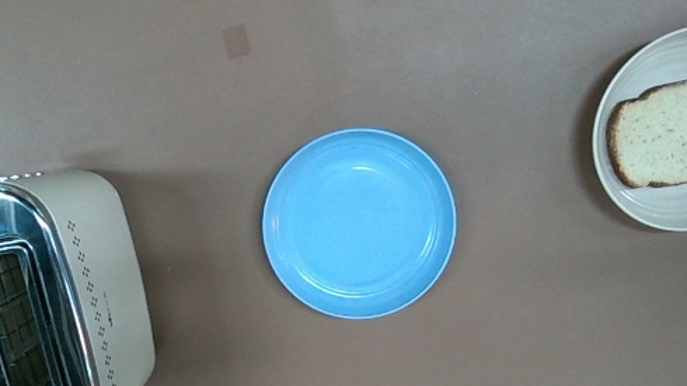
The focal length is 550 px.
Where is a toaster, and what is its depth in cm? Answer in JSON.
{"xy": [37, 244], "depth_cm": 41.1}
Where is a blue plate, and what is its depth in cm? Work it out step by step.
Pixel: (361, 207)
Endpoints: (262, 223), (456, 223)
Span in pixels = 456 - 262 = 194 px
Actual span ≈ 20.0 cm
Distance from the camera = focal length · actual span / span in pixels = 550 · 20.0 / 194 = 56.7 cm
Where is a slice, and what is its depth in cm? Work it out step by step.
Pixel: (665, 135)
Endpoints: (661, 86), (679, 182)
Span in pixels = √((679 - 661)² + (182 - 86)²) = 98 px
Actual span ≈ 9.9 cm
Distance from the camera = focal length · actual span / span in pixels = 550 · 9.9 / 98 = 55.6 cm
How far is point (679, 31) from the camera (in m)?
0.518
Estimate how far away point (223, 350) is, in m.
0.618
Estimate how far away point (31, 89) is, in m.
0.567
